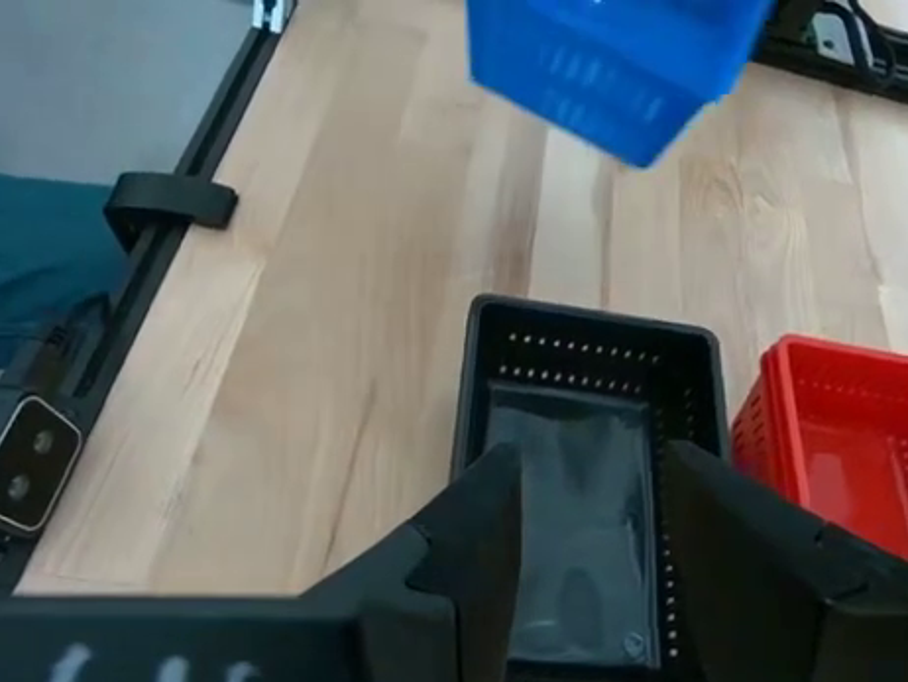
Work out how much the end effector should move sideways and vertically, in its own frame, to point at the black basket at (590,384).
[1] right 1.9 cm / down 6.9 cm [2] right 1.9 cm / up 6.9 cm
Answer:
[1] right 1.9 cm / down 6.9 cm
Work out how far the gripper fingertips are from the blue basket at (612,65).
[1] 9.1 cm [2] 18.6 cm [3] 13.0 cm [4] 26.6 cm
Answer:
[2] 18.6 cm
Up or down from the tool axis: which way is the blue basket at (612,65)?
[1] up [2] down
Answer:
[1] up
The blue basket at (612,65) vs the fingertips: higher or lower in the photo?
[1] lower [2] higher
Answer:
[2] higher
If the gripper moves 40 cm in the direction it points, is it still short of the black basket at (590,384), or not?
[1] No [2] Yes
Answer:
[1] No
